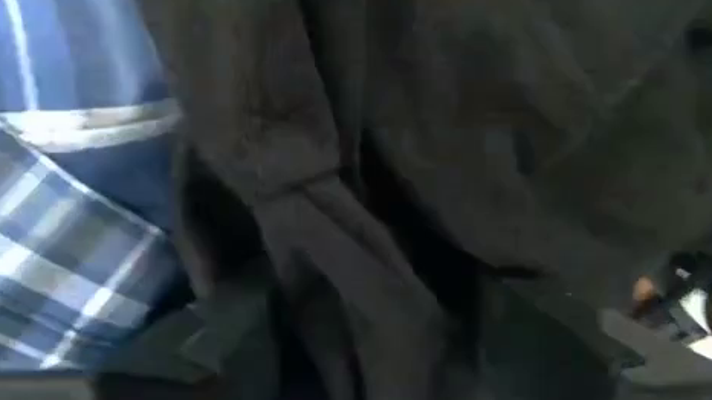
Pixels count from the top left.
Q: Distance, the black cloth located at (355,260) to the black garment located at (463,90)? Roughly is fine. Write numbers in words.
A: thirty-eight millimetres
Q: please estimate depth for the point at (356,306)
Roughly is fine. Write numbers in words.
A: ninety-one millimetres
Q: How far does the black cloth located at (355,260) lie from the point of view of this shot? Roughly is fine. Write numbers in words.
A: eighty-nine millimetres
